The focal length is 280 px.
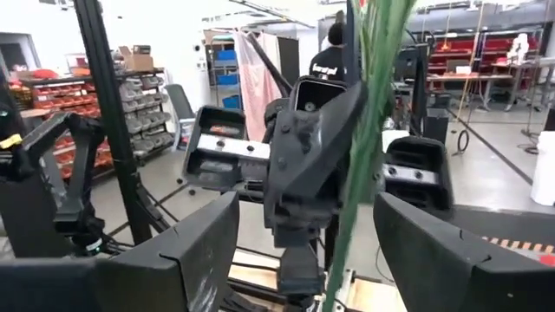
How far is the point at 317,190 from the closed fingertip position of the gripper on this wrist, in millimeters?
66

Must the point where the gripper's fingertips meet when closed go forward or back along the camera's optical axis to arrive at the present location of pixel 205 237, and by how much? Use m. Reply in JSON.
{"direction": "back", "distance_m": 0.039}

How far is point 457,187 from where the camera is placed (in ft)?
9.44

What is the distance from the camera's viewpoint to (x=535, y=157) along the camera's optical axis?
3.52 m

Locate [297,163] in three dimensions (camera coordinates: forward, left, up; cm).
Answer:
(17.1, -1.0, -0.3)

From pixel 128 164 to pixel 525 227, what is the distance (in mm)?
2842

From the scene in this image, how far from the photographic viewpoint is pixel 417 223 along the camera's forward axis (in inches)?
3.00

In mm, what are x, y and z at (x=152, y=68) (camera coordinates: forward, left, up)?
(3873, 1796, 1241)

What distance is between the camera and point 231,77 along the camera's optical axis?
511.6 cm

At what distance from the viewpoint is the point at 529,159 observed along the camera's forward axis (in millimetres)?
3465

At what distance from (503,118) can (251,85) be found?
15.362 feet

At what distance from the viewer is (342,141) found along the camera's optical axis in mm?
144

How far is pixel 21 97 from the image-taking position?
2.50m

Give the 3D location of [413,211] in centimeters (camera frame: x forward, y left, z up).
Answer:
(8.4, -4.0, -1.6)

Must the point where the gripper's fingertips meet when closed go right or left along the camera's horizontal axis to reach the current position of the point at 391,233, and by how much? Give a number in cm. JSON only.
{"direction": "right", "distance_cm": 2.5}

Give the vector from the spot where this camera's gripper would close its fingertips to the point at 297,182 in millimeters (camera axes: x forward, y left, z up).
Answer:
(60, 1, 4)

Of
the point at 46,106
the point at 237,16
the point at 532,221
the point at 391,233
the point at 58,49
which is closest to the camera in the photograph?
the point at 391,233

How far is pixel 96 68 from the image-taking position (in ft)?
1.61

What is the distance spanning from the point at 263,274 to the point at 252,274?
25 mm

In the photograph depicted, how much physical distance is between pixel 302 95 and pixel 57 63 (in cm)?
432.4

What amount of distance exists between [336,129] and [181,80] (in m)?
4.60

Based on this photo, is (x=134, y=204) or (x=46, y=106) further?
(x=46, y=106)

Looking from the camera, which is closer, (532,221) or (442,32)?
(532,221)

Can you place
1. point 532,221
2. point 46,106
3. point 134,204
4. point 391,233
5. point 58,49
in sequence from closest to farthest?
point 391,233 → point 134,204 → point 532,221 → point 46,106 → point 58,49

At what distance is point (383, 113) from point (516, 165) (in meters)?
4.21

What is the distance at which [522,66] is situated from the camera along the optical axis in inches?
191.50

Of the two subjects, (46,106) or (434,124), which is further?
(434,124)
